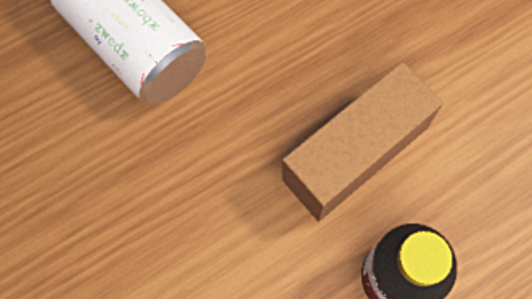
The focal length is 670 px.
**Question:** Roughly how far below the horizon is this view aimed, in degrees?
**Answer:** 73 degrees.

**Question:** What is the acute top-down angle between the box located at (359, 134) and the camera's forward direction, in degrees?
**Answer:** 54 degrees.

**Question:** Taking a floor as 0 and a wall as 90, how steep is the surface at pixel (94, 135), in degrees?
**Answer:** 0 degrees.

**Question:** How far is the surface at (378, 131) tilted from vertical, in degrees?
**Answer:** 90 degrees.

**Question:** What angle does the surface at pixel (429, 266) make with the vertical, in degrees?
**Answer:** 90 degrees.

